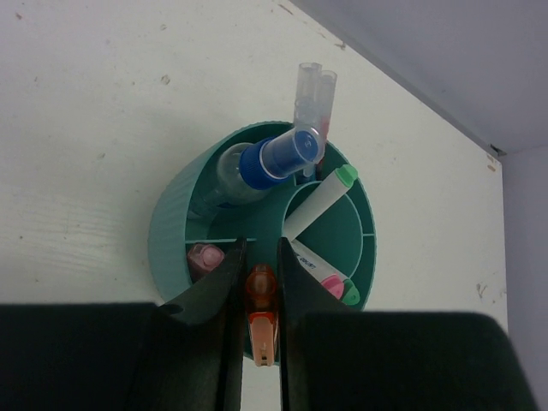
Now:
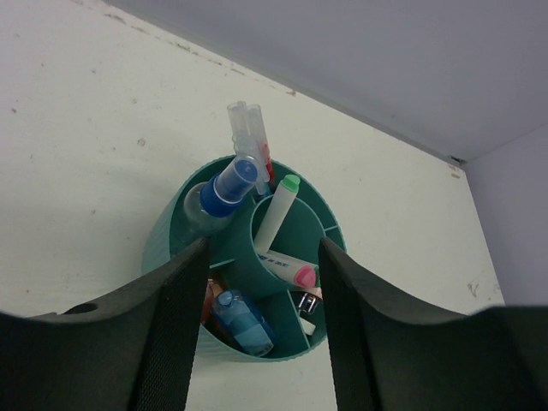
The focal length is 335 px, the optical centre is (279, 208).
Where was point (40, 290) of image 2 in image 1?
[35, 238]
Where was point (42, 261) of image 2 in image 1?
[39, 205]
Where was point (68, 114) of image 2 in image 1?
[83, 31]
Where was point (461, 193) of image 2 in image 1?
[493, 187]
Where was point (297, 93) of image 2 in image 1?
[347, 47]
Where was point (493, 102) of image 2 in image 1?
out of view
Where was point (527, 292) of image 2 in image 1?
[532, 301]
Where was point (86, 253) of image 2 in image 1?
[90, 202]
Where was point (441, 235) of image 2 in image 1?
[463, 231]
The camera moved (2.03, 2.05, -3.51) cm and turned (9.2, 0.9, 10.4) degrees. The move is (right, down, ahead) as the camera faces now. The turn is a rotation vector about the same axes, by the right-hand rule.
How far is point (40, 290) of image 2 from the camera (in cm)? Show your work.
Same point in image 1: (35, 238)
Lens distortion: small
Without the rotation = (35, 238) rotated by (-9.2, -0.9, -10.4) degrees = (32, 341)
Parallax in y = 341 - 290 = 51 px
Pixels from centre = 341 - 208 = 133 px
Depth = (focal length * move down - pixels from centre * move ahead) / parallax = (335 * 2.05 - 133 * (-3.51)) / 51 = (686.75 - (-466.83)) / 51 = 1153.58 / 51 = 22.6 cm
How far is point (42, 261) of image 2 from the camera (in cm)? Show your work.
Same point in image 1: (39, 205)
Lens distortion: small
Without the rotation = (39, 205) rotated by (-9.2, -0.9, -10.4) degrees = (34, 305)
Parallax in y = 305 - 261 = 44 px
Pixels from centre = 305 - 208 = 97 px
Depth = (focal length * move down - pixels from centre * move ahead) / parallax = (335 * 2.05 - 97 * (-3.51)) / 44 = (686.75 - (-340.47)) / 44 = 1027.22 / 44 = 23.3 cm
